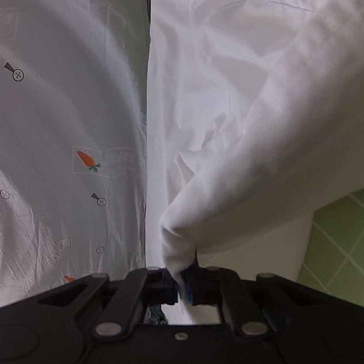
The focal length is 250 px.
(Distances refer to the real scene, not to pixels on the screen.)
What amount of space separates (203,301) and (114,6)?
0.49 metres

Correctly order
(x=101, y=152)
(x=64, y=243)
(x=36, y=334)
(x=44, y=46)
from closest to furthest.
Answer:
(x=36, y=334) → (x=44, y=46) → (x=101, y=152) → (x=64, y=243)

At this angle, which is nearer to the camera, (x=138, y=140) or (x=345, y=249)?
(x=345, y=249)

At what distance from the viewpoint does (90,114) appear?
515 millimetres

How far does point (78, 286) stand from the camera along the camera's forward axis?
7.7 centimetres

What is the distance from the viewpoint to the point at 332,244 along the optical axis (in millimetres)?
151

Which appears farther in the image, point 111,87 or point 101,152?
point 101,152

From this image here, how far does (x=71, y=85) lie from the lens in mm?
457

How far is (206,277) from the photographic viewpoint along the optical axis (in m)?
0.09

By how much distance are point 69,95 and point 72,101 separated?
18 millimetres

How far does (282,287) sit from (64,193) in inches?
24.24

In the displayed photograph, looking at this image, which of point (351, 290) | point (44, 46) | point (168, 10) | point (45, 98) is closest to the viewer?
point (351, 290)

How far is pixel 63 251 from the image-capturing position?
670 millimetres

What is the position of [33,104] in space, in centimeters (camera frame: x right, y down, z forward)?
(-31.4, -17.0, 44.1)

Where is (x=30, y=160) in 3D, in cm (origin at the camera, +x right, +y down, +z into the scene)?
(-35.0, -5.3, 49.7)

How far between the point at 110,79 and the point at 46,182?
11.38 inches

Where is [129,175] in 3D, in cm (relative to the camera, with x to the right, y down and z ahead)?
(-14.0, -1.8, 65.0)

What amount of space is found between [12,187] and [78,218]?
0.21 meters

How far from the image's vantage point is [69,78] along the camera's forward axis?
44.7 centimetres

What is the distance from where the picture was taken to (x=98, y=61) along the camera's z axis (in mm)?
452

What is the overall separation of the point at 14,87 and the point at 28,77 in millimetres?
38

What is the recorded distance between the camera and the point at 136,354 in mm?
44

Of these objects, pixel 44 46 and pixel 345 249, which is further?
pixel 44 46
